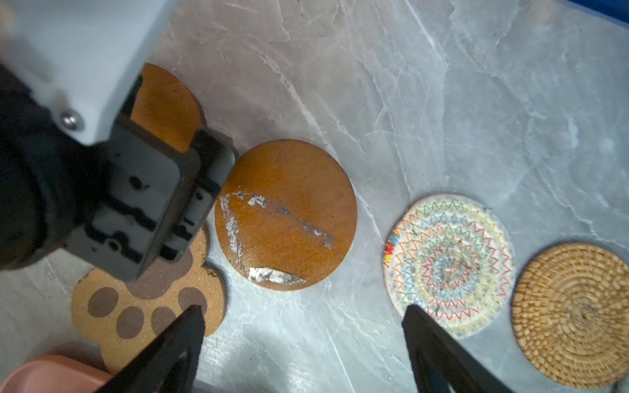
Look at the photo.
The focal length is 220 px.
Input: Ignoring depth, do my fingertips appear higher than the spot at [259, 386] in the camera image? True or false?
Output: True.
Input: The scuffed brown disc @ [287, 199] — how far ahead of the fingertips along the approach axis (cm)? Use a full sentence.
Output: Projected onto the approach axis, the distance from the fingertips to the scuffed brown disc @ [287, 199] comes to 8.7 centimeters.
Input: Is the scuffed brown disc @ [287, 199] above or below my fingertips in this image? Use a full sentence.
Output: In the image, the scuffed brown disc @ [287, 199] is above the fingertips.
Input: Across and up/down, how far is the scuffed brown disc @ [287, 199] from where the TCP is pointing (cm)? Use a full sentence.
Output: The gripper is lined up with the scuffed brown disc @ [287, 199] once it moves 1.3 centimeters left and 0.5 centimeters up.
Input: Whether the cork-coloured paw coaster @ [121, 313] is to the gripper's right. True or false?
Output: False.
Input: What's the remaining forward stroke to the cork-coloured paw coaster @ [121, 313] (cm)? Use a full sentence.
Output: Ignoring sideways offset, the cork-coloured paw coaster @ [121, 313] is ahead of the fingertips along the approach axis by 5.4 centimeters.
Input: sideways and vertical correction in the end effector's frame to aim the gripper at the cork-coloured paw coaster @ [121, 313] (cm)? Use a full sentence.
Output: Aligning the claw with the cork-coloured paw coaster @ [121, 313] in the gripper's frame takes 14.4 centimeters left and 7.1 centimeters down.
